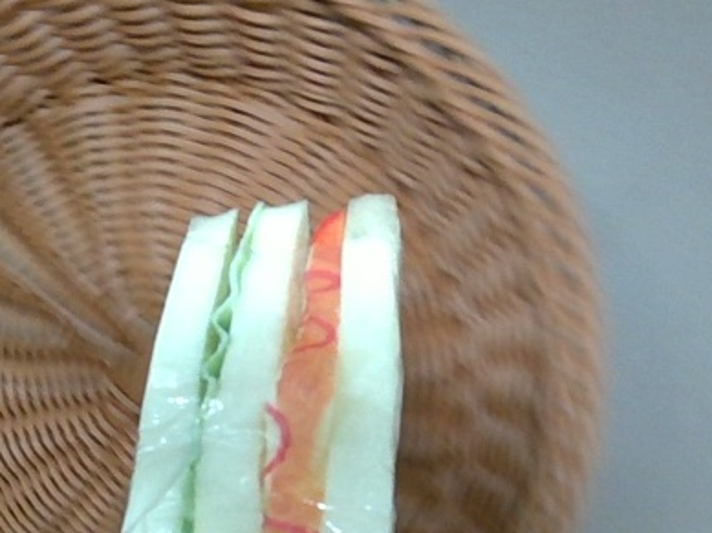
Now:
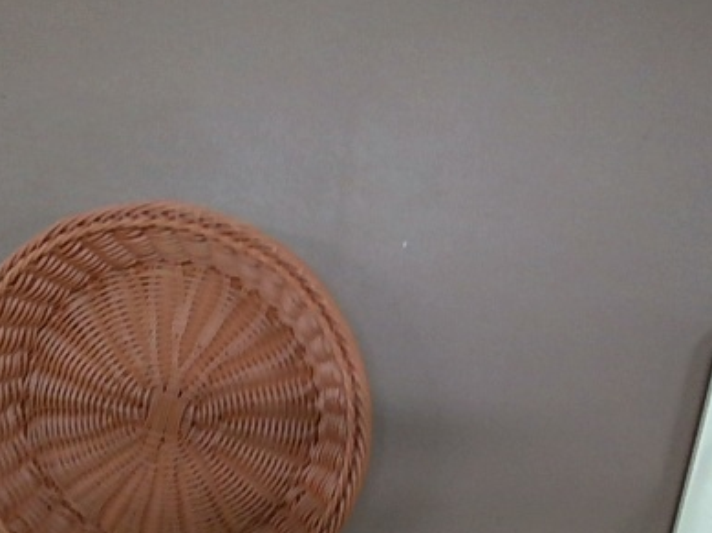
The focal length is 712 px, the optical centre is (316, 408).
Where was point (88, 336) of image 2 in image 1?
[89, 174]
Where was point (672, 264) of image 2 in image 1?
out of view
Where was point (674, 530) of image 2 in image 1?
out of view
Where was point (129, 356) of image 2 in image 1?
[145, 243]
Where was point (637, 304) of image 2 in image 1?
out of view
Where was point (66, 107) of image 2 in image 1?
out of view
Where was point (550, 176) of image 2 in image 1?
out of view
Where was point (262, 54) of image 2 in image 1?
out of view
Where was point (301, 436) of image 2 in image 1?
hidden
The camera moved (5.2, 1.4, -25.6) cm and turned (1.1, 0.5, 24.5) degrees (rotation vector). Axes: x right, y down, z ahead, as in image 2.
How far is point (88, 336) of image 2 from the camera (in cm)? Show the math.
In image 1: (89, 174)
Lens distortion: small
With the camera's turn undone = (89, 174) rotated by (-1.1, -0.5, -24.5) degrees = (10, 304)
Parallax in x = 10 - 88 = -78 px
Pixels from centre = 10 - 316 = -306 px
Depth = (focal length * move right - pixels from centre * move ahead) / parallax = (712 * 5.2 - (-306) * (-25.6)) / (-78) = (3702.4 - 7833.6) / (-78) = -4131.2 / (-78) = 53.0 cm
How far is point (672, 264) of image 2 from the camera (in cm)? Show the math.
In image 1: out of view, so can't triangulate
Depth: about 51.5 cm
